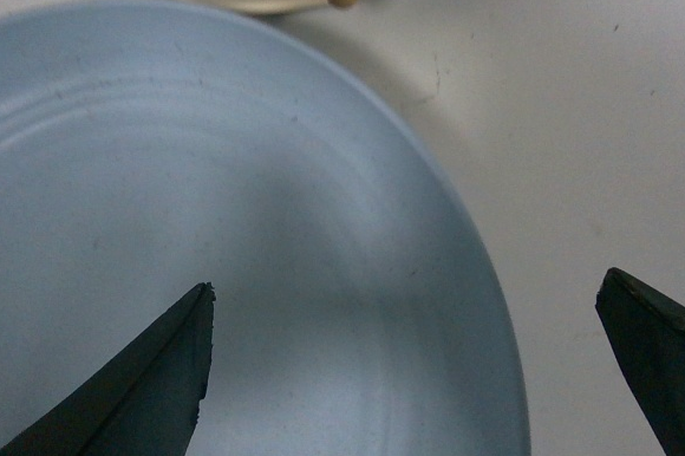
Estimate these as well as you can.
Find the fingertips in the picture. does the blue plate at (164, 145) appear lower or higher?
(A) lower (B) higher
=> B
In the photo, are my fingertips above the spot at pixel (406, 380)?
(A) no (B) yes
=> B
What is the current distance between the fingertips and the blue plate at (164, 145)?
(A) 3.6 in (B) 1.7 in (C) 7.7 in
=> A
